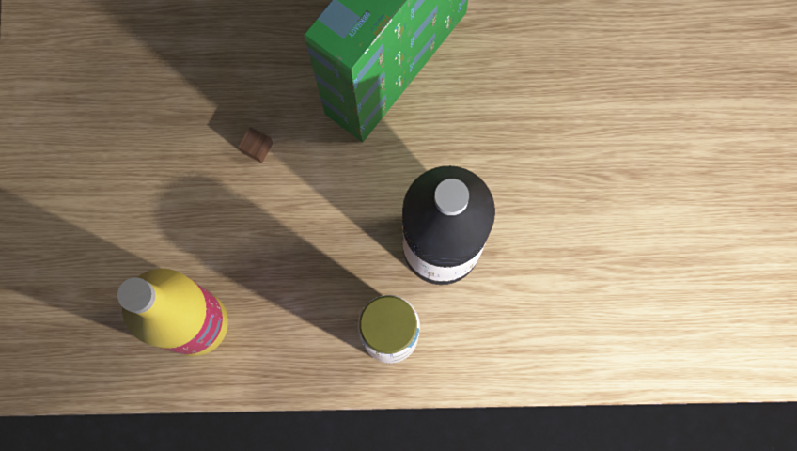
camera to the jar @ (388, 328) distance pls
(A) 0.62 metres (B) 0.32 metres (C) 0.17 metres (D) 1.19 metres
(D)
Taking depth into account, what's the distance between the bottle @ (445, 224) and the jar @ (388, 328)?
(A) 0.16 metres (B) 0.28 metres (C) 0.86 metres (D) 0.49 metres
(A)
How far off is the bottle @ (445, 224) from whoever took this picture?
(A) 1.08 metres (B) 0.59 metres (C) 0.33 metres
(A)
What distance separates the block @ (256, 145) from the camera?
(A) 1.99 metres (B) 1.35 metres
(B)
Can you tell how far pixel (730, 294) is from the camera?
(A) 0.92 metres (B) 1.35 metres (C) 2.88 metres (D) 1.97 metres
(B)
